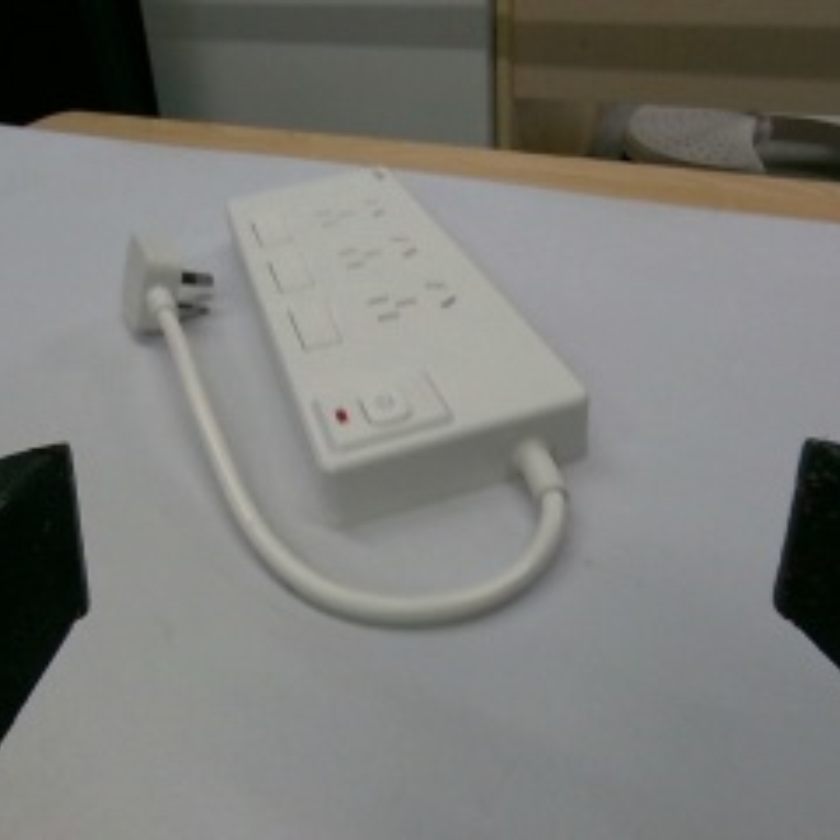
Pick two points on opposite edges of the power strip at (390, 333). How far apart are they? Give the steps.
True size ≈ 8.6 cm
Edges: (283, 370), (502, 296)
Apparent size = sqrt((502 - 283)^2 + (370 - 296)^2) = 231 px
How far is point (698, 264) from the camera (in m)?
0.33
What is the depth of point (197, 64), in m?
1.80
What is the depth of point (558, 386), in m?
0.24
